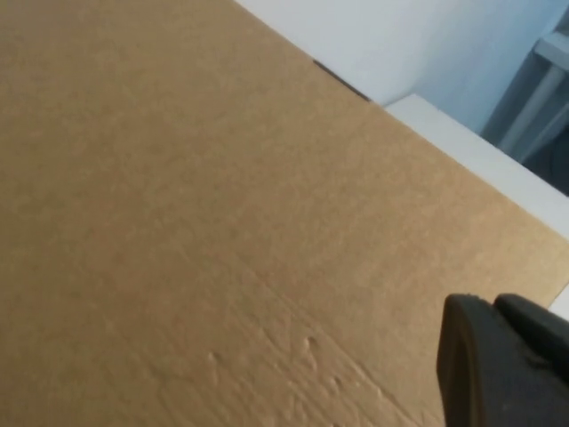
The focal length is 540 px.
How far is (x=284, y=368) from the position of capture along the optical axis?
0.632ft

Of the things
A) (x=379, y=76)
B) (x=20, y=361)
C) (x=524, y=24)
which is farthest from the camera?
(x=524, y=24)

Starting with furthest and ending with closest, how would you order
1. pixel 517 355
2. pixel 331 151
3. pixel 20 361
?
pixel 331 151 → pixel 20 361 → pixel 517 355

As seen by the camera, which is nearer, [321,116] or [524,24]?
[321,116]

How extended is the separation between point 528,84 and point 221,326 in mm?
1160

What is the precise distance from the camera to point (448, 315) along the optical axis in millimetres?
111

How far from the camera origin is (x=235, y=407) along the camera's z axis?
0.587 ft

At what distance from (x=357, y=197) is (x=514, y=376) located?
18.6cm

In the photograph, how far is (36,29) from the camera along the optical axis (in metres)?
0.30

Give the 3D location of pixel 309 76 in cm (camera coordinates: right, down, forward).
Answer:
(1.9, -8.8, 32.9)

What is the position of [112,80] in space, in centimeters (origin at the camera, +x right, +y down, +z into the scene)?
(-8.8, -7.4, 28.6)

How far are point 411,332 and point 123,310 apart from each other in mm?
112

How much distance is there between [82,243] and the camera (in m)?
0.21

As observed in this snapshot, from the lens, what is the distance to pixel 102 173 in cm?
23.9

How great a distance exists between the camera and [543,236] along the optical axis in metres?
0.27

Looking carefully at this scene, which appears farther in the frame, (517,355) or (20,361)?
(20,361)

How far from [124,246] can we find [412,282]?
122 millimetres

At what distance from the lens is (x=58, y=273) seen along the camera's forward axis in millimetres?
201

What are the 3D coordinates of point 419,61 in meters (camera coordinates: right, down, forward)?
(0.182, -0.206, 0.705)

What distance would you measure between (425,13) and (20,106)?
1.714 feet

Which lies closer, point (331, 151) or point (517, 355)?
point (517, 355)

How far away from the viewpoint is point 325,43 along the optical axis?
52.5 cm

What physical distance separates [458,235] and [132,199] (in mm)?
153
